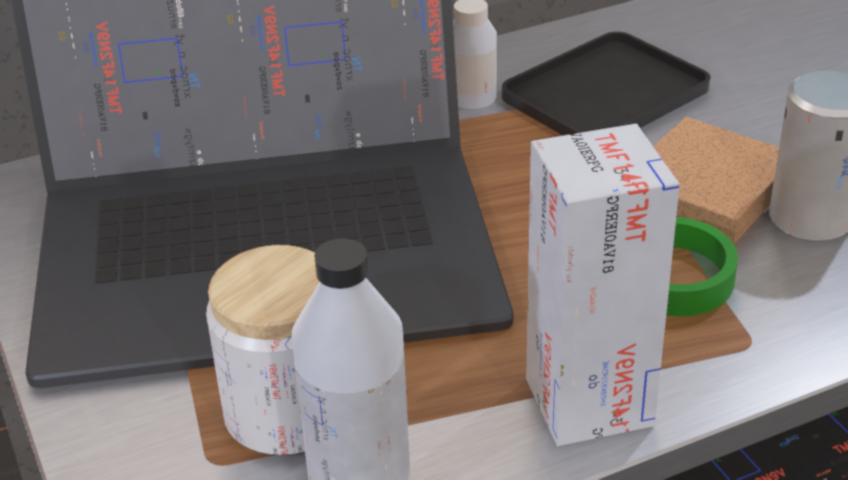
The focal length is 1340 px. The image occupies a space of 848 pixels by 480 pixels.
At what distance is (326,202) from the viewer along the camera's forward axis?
3.644ft

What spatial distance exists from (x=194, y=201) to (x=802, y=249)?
1.623ft

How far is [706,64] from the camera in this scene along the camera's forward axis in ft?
4.26

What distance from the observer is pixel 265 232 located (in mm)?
1080

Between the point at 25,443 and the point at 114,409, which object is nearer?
the point at 114,409

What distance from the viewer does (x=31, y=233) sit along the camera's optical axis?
43.74 inches

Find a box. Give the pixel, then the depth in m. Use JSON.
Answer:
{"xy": [598, 280], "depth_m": 0.820}

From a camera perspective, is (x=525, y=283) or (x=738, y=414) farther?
(x=525, y=283)

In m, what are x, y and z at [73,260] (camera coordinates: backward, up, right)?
(-1.060, -0.016, -0.276)

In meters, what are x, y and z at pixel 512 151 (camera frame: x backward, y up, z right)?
(-1.186, 0.078, 0.078)

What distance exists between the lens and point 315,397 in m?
0.79

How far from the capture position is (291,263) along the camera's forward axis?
87.7 cm

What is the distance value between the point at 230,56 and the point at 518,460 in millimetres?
436

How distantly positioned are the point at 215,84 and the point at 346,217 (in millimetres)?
161

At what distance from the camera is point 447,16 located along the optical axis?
1131mm

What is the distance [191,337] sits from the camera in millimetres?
982

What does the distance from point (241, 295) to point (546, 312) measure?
19.5 cm
